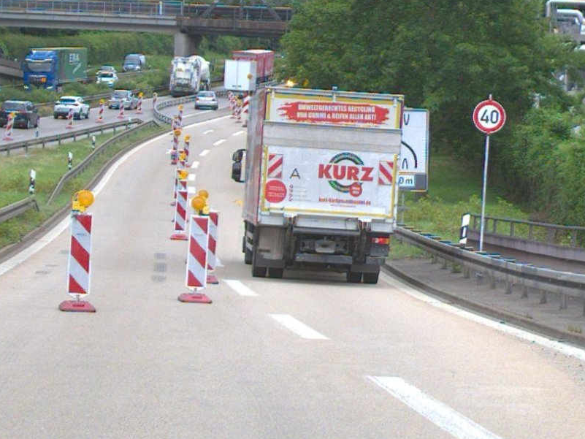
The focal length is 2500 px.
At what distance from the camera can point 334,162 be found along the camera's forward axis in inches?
1761

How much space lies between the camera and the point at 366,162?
44760 mm

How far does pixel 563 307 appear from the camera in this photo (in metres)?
36.1

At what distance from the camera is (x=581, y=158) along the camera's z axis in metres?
76.5

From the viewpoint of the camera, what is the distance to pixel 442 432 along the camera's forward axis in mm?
16691

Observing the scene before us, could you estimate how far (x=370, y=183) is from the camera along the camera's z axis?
44787mm

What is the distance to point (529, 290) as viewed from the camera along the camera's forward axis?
41.1 meters

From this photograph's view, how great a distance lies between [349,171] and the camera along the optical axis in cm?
4478
